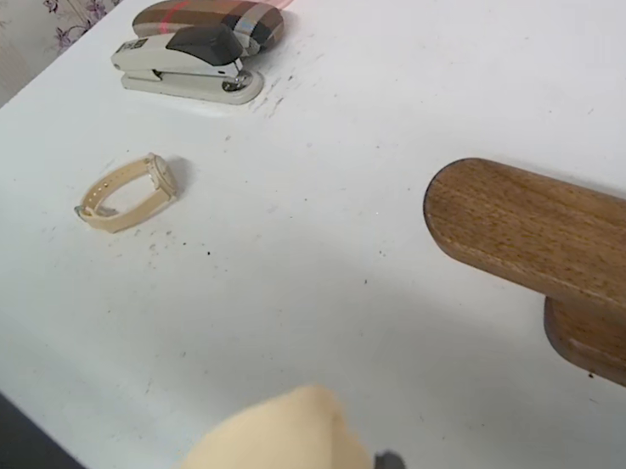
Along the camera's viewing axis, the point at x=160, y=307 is 41 centimeters out.
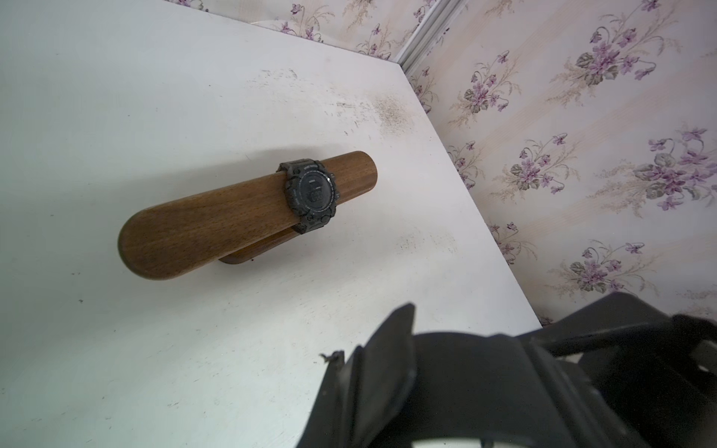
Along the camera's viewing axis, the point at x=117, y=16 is 31 centimeters out.
